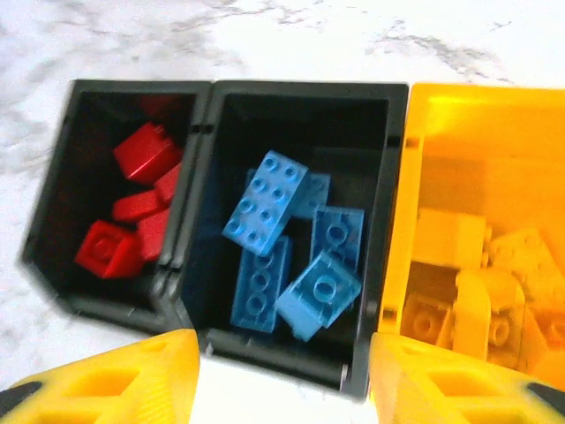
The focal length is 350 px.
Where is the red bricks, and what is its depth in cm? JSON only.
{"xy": [141, 152], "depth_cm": 28.6}
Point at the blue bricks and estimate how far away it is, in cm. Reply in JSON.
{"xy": [266, 205], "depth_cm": 22.9}
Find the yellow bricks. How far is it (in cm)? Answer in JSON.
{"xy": [458, 240], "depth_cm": 20.6}
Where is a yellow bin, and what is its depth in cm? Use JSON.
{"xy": [413, 177], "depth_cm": 17.9}
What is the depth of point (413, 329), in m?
0.218
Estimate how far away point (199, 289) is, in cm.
21.9
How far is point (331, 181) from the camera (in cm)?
26.8
